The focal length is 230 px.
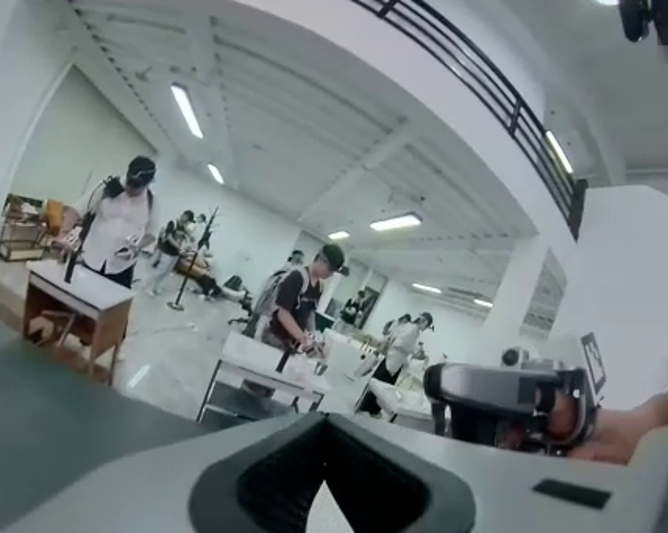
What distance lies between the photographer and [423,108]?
57.20 inches

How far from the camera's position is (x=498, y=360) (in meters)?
1.715

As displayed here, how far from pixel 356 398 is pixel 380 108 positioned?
373.2 centimetres

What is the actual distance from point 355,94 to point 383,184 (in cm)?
149.6

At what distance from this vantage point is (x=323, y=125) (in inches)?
97.04

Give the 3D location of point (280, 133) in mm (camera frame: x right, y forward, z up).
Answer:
(-697, 2957, 1801)

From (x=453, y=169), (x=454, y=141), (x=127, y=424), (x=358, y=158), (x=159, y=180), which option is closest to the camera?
(x=127, y=424)

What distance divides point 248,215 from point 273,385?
4513 mm

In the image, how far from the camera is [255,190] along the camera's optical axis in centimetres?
503.7

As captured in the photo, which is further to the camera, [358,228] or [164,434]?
[358,228]

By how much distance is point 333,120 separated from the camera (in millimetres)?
2331

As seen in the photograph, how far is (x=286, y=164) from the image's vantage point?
3.803 m

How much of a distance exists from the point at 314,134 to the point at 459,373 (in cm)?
303.9

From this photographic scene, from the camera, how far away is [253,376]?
1.179 m

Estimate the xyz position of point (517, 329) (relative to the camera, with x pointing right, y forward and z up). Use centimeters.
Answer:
(169.3, 179.9, -52.5)

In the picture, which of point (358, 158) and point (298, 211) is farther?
point (298, 211)

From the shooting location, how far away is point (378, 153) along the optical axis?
2.266m

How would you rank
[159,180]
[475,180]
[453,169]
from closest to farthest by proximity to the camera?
[475,180], [453,169], [159,180]

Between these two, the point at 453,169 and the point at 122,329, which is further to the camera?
the point at 453,169

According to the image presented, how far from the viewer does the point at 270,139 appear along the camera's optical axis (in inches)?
125.85

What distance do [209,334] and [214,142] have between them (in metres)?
3.403

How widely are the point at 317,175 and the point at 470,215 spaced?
233.7cm

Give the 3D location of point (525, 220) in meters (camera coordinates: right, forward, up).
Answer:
(1.767, 1.869, 0.481)
